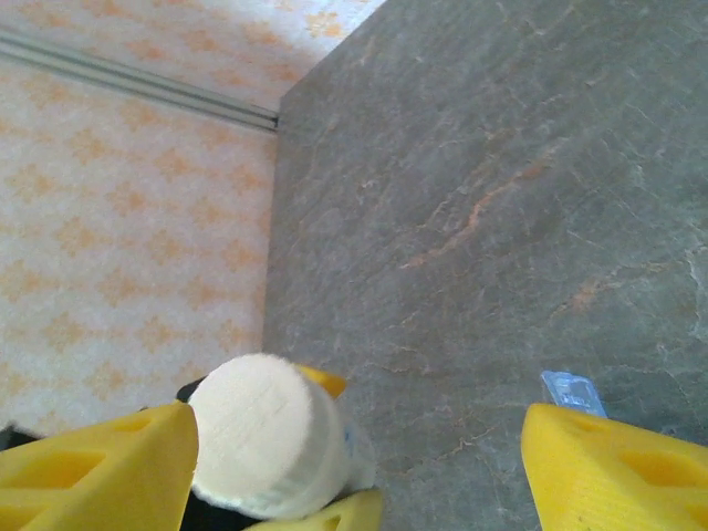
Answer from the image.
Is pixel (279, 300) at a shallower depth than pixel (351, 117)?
no
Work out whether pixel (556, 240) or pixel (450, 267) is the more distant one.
pixel (450, 267)
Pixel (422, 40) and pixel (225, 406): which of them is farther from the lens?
pixel (422, 40)
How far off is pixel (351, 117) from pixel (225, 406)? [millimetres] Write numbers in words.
four hundred seventy-seven millimetres
